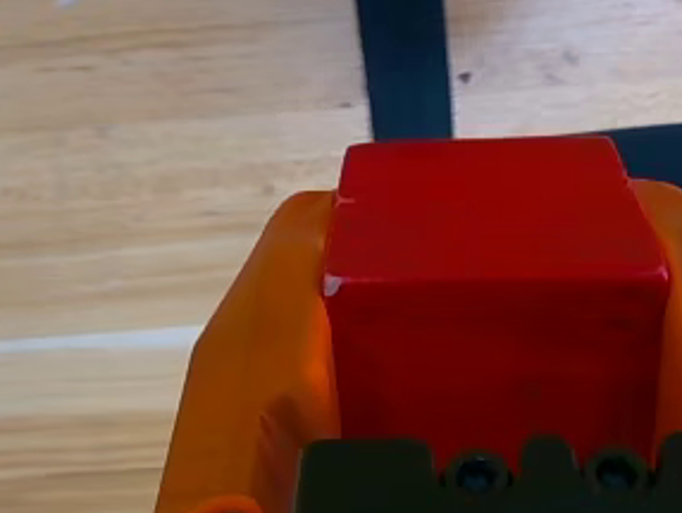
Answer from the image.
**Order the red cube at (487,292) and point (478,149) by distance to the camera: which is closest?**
The red cube at (487,292).

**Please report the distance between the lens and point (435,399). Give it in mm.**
117 mm.

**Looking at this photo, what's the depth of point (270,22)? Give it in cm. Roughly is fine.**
21 cm.

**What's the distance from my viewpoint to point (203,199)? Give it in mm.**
235 mm.

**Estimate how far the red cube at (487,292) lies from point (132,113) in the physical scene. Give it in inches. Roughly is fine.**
5 in.

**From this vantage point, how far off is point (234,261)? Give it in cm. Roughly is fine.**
25 cm.

